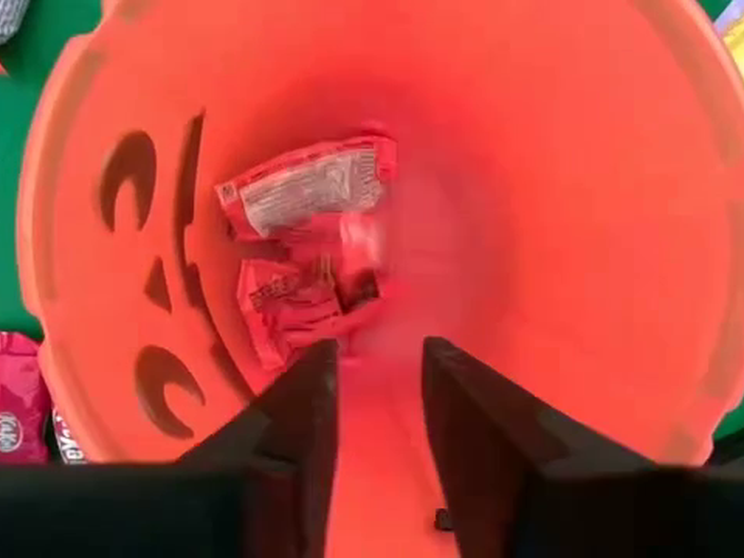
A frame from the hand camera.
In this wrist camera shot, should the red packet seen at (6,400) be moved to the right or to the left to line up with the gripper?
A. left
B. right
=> B. right
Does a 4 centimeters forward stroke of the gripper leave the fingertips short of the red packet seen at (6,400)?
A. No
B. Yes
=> B. Yes
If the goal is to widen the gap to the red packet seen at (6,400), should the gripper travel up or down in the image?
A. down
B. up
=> B. up
